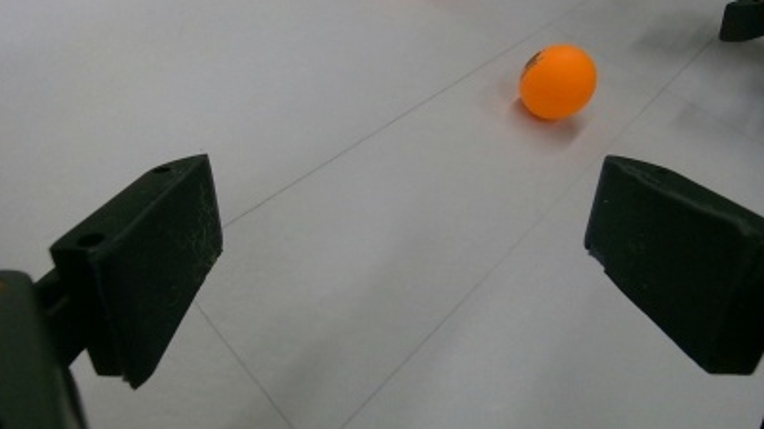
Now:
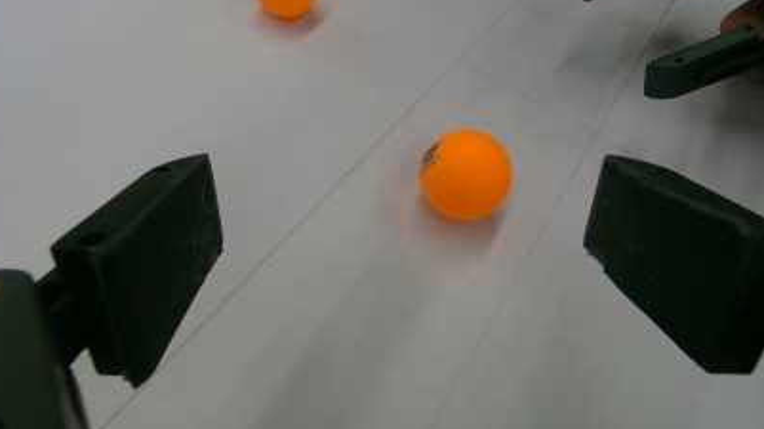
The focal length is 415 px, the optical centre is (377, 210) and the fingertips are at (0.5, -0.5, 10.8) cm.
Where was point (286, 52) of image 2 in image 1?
[410, 0]
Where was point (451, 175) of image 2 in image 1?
[548, 76]
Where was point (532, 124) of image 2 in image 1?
[607, 74]
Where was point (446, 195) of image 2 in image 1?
[541, 95]
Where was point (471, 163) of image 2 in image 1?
[566, 64]
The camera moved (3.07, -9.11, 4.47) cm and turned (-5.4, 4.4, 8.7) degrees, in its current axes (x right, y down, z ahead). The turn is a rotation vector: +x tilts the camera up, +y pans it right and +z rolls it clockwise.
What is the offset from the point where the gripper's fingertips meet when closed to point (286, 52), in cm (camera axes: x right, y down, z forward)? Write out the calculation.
In image 1: (410, 0)
Lens distortion: small
With the camera's turn undone = (410, 0) rotated by (5.4, -4.4, -8.7) degrees = (342, -52)
Shift in y = -52 - 52 = -104 px
Pixels from centre = -52 - 210 = -262 px
Depth = (focal length * move down - pixels from centre * move ahead) / shift = (415 * (-9.11) - (-262) * 4.47) / (-104) = (-3780.65 - (-1171.14)) / (-104) = -2609.51 / (-104) = 25.1 cm
Right of the camera = (x - centre x) * depth / focal length = (286 - 377) * 25.1 / 415 = -5.5 cm
Down from the camera = (y - centre y) * depth / focal length = (52 - 210) * 25.1 / 415 = -9.6 cm
From the fingertips = (right, down, depth) - fingertips = (-5.5, -9.6, 25.1) - (0.5, -0.5, 10.8) = (-6.0, -9.1, 14.3) cm
Between the fingers? no
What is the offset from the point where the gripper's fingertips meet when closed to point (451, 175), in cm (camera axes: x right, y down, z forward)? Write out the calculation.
In image 1: (548, 76)
Lens distortion: small
With the camera's turn undone = (548, 76) rotated by (5.4, -4.4, -8.7) degrees = (492, 13)
Shift in y = 13 - 175 = -162 px
Pixels from centre = 13 - 210 = -197 px
Depth = (focal length * move down - pixels from centre * move ahead) / shift = (415 * (-9.11) - (-197) * 4.47) / (-162) = (-3780.65 - (-880.59)) / (-162) = -2900.06 / (-162) = 17.9 cm
Right of the camera = (x - centre x) * depth / focal length = (451 - 377) * 17.9 / 415 = 3.2 cm
Down from the camera = (y - centre y) * depth / focal length = (175 - 210) * 17.9 / 415 = -1.5 cm
From the fingertips = (right, down, depth) - fingertips = (3.2, -1.5, 17.9) - (0.5, -0.5, 10.8) = (2.7, -1.0, 7.1) cm
Between the fingers? no
